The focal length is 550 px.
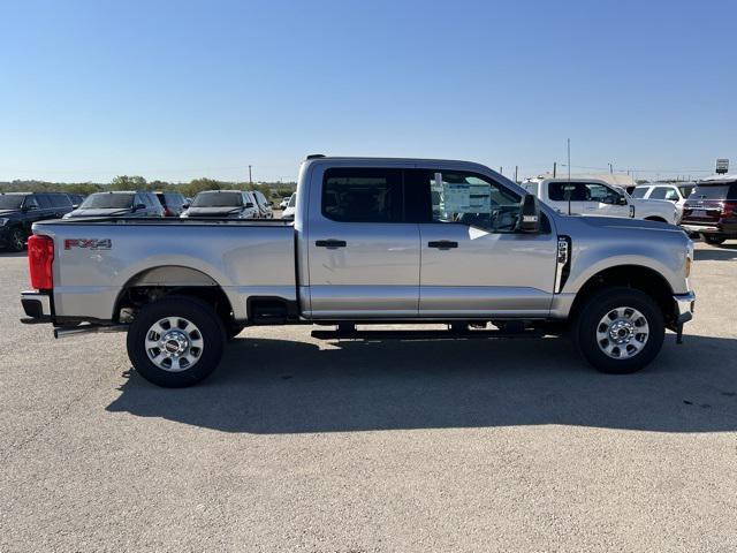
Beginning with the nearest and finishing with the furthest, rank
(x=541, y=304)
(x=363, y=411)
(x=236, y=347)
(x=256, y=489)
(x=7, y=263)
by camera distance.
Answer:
(x=256, y=489), (x=363, y=411), (x=541, y=304), (x=236, y=347), (x=7, y=263)

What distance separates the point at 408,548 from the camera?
9.06 ft

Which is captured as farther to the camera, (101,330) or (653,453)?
(101,330)

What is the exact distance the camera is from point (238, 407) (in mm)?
4652

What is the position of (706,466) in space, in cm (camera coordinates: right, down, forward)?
(220, 123, 358)

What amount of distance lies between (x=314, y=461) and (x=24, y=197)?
19.3 m

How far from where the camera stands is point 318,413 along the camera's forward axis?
452 cm

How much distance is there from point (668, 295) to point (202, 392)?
4.66m

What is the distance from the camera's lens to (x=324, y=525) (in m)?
2.97

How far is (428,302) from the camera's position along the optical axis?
208 inches

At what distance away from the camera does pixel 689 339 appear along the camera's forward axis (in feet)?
22.3

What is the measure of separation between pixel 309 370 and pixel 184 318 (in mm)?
1366

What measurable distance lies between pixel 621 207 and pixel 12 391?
542 inches

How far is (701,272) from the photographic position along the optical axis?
12.0m

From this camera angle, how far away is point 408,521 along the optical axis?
300 centimetres

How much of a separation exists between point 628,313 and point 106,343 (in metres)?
5.92

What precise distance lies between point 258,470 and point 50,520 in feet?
3.87

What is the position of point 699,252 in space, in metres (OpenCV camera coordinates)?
(9.47, -0.68, 15.72)

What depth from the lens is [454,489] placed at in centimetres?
333

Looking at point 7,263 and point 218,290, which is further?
point 7,263

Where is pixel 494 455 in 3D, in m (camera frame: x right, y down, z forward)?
(0.86, 1.22, 3.74)

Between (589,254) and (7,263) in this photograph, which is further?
(7,263)

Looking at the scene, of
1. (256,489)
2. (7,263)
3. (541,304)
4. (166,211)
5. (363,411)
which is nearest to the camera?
(256,489)
